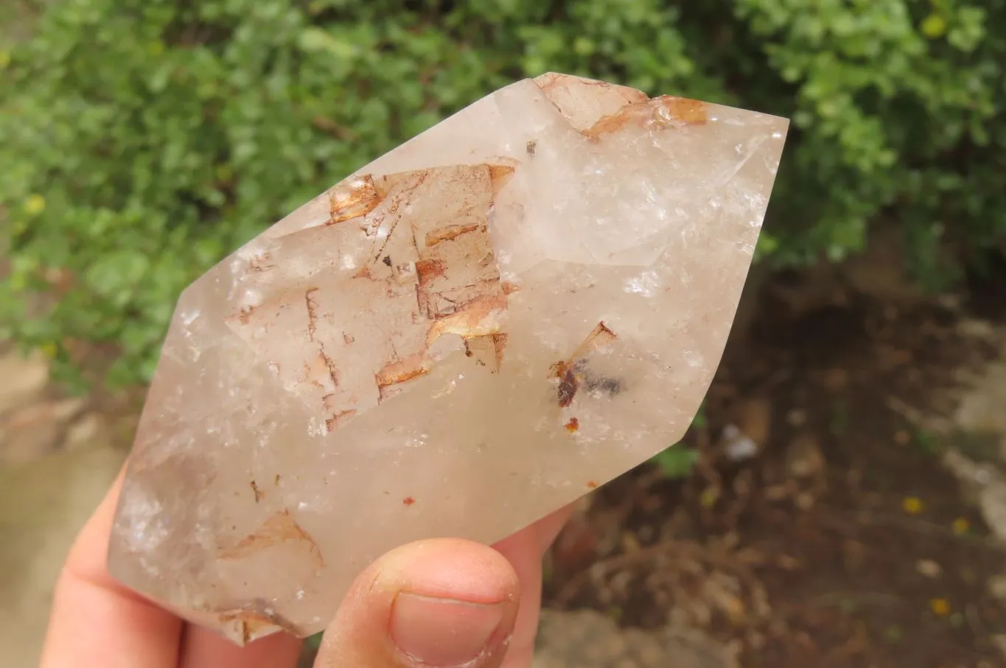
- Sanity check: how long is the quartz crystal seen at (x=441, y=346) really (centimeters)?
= 9.6
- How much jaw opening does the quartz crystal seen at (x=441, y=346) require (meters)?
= 0.046
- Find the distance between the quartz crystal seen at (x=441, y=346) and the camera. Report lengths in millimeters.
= 135
